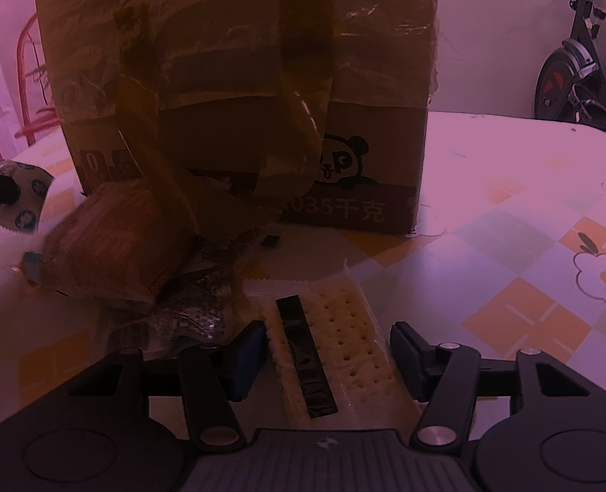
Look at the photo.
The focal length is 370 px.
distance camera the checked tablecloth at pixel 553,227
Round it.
23cm
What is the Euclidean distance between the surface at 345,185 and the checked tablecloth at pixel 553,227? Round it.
16cm
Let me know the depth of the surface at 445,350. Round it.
9cm
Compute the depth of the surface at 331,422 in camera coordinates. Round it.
11cm
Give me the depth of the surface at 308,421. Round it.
11cm
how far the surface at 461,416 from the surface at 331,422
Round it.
5cm
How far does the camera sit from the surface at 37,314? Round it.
20cm
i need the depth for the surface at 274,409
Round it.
15cm
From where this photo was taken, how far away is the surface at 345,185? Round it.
22cm
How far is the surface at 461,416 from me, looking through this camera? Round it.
6cm
